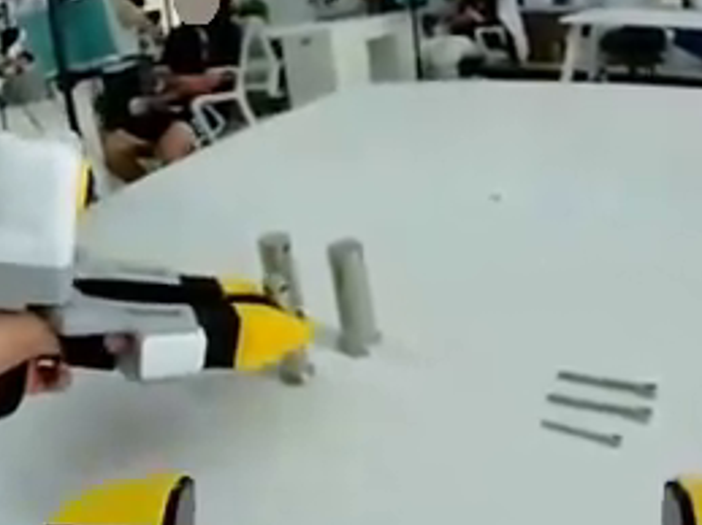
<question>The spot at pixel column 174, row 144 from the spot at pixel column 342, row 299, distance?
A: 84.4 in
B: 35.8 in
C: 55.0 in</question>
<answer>A</answer>
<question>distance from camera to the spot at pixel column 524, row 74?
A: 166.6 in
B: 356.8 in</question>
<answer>A</answer>
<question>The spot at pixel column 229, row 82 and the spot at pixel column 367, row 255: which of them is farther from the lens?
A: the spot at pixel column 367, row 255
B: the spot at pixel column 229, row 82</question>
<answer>B</answer>
